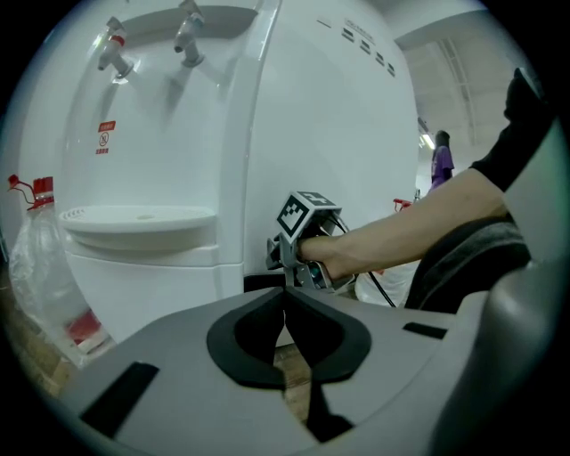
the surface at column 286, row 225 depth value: 21.0 centimeters.
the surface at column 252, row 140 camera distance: 33.9 centimeters.
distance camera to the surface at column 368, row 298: 49.3 centimeters.
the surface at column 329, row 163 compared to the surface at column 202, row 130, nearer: The surface at column 202, row 130.
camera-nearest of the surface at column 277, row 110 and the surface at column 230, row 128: The surface at column 230, row 128.
